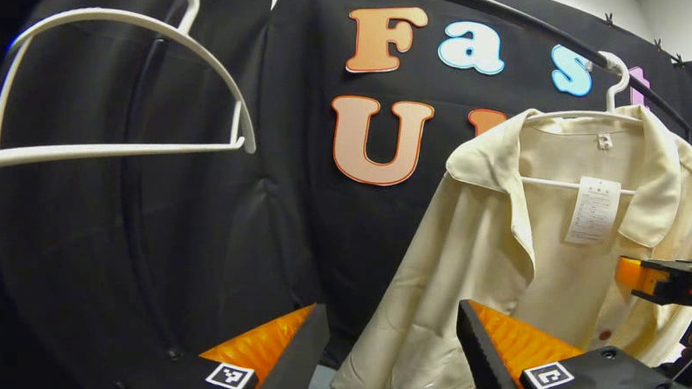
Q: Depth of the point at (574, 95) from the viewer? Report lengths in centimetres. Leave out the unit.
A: 65.3
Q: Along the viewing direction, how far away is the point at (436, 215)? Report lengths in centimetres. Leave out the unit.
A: 35.5
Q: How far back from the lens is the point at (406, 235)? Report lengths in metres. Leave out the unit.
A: 0.912
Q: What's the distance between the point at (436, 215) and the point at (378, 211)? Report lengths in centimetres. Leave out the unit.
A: 57.1
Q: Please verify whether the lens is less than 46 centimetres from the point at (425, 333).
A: Yes.
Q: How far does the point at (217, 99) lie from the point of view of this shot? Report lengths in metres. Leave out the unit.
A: 0.687
